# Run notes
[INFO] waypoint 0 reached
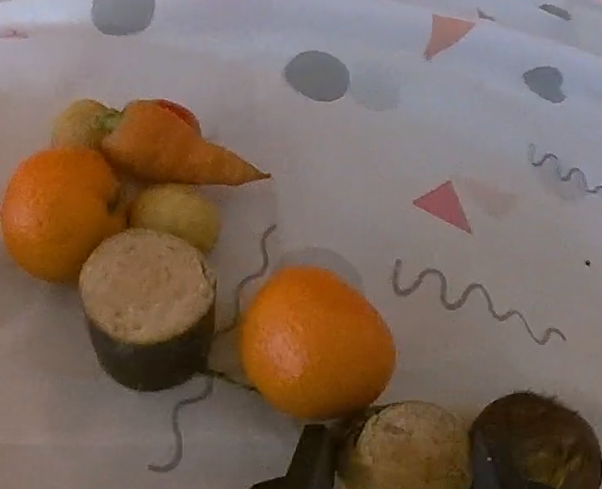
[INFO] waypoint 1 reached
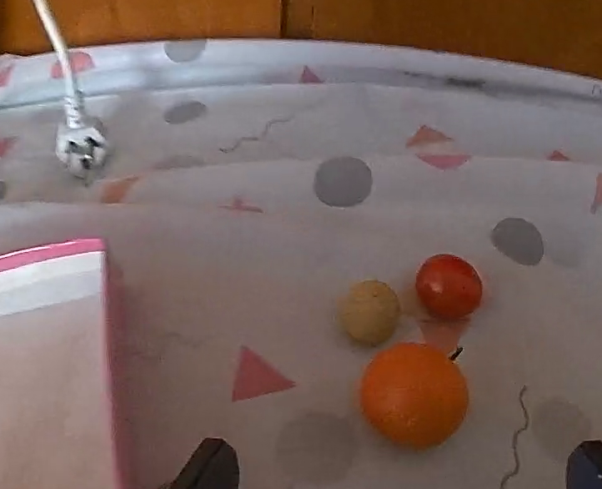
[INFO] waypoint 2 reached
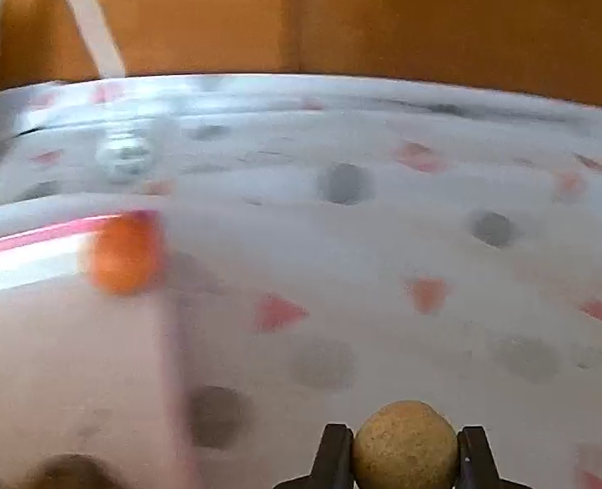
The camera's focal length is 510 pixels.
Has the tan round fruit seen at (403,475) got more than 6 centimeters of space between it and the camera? Yes.
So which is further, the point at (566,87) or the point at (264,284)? point at (566,87)
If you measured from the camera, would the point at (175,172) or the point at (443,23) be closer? point at (175,172)
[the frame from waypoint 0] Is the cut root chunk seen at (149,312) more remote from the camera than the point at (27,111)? No.
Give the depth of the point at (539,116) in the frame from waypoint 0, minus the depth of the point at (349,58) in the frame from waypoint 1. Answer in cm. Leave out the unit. -11.6
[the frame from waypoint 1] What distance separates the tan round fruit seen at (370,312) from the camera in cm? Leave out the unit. 20.0
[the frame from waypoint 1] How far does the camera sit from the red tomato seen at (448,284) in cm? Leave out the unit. 21.2
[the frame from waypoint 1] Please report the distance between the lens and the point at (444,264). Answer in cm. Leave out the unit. 21.7
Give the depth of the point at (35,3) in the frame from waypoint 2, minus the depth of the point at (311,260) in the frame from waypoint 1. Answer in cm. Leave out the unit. 15.4
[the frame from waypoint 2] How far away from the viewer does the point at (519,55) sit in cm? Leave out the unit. 43.4
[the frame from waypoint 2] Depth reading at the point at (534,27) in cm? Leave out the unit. 41.5
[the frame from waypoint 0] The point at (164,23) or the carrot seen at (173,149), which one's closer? carrot seen at (173,149)
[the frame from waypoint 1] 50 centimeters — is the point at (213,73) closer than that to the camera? Yes.
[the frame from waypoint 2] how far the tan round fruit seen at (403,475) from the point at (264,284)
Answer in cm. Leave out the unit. 17.3
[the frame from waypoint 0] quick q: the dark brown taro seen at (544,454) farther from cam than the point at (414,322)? No.
